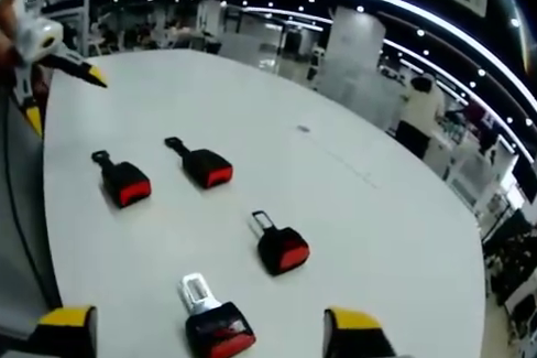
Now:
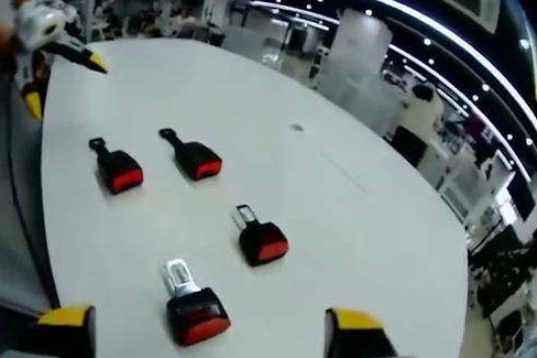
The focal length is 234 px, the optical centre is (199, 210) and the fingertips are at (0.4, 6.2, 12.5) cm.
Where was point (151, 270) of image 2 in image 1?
[166, 286]
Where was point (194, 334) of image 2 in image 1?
[217, 353]
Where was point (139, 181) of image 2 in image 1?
[147, 192]
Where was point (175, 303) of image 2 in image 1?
[194, 320]
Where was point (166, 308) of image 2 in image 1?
[185, 327]
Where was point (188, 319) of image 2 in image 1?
[210, 337]
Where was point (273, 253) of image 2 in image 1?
[294, 260]
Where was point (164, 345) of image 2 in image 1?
out of view
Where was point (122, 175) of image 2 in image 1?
[129, 187]
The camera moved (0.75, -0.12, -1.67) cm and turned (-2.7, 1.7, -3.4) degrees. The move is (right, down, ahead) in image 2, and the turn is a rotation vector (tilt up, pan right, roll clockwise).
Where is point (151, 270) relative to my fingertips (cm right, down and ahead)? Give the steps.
Same point in image 1: (166, 286)
Lens distortion: small
Corrected for the turn = (166, 286) rotated by (2.7, -1.7, 3.4) degrees = (155, 272)
Disparity in x = 155 - 151 = 4 px, too small to triangulate
Depth by eye: about 24.3 cm
Right of the camera: about -5.2 cm
Down from the camera: about 6.5 cm
Offset = (right, down, depth) - fingertips = (-5.2, 6.5, 24.3) - (0.4, 6.2, 12.5) = (-5.6, 0.3, 11.8) cm
If I closed now, would that point be between the fingertips? no
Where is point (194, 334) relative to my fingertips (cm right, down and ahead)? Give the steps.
Same point in image 1: (217, 353)
Lens distortion: too large to triangulate
Depth by eye: about 18.6 cm
Right of the camera: about -0.5 cm
Down from the camera: about 11.0 cm
Offset = (right, down, depth) - fingertips = (-0.5, 11.0, 18.6) - (0.4, 6.2, 12.5) = (-0.9, 4.8, 6.1) cm
If I closed now, would that point be between the fingertips? no
